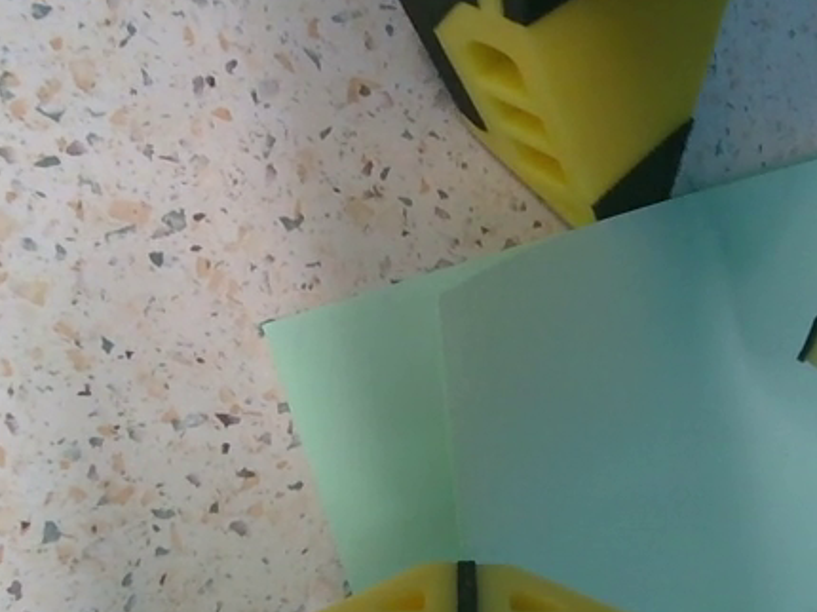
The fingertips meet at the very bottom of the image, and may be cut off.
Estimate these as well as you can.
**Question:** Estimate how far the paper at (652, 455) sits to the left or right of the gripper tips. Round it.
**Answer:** 4 cm to the right

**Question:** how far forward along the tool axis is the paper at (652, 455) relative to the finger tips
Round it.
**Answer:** about 5 cm

